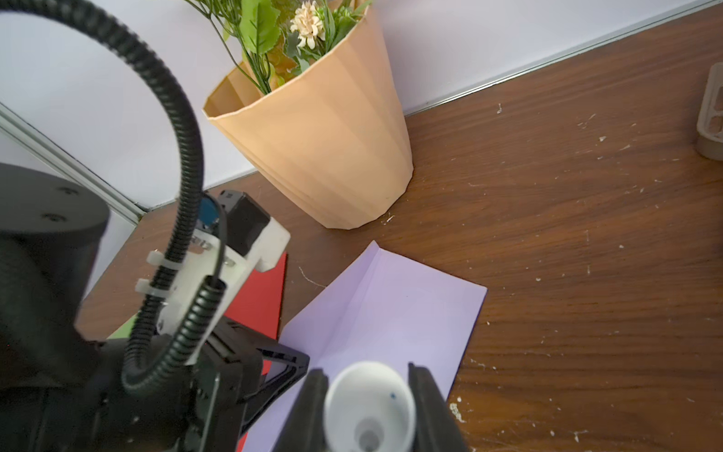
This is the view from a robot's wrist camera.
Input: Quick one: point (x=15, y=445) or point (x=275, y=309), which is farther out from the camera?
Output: point (x=275, y=309)
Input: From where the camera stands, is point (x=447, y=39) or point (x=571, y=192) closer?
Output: point (x=571, y=192)
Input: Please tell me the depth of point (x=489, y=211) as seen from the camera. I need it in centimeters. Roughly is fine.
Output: 33 cm
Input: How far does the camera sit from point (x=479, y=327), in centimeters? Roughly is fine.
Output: 28 cm
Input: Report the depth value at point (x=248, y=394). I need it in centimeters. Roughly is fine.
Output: 19 cm
